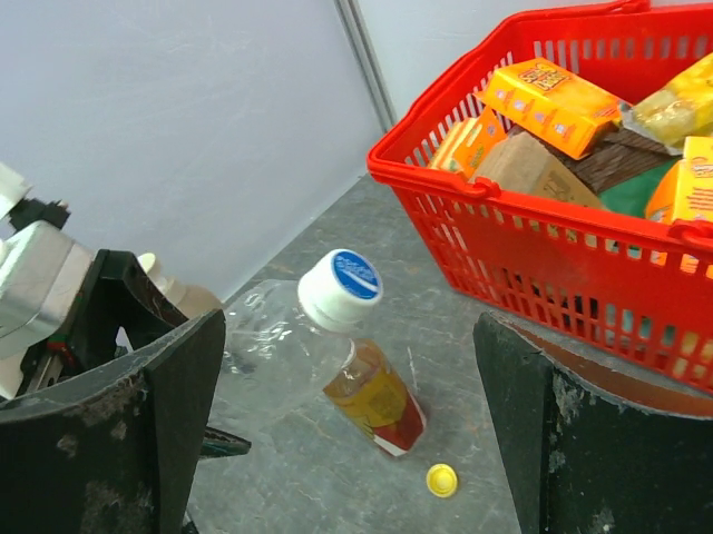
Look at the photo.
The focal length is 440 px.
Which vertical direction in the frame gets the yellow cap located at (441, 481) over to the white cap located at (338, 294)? Up
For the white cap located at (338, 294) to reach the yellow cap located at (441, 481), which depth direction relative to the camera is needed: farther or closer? Farther
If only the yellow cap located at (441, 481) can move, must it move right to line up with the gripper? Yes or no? No
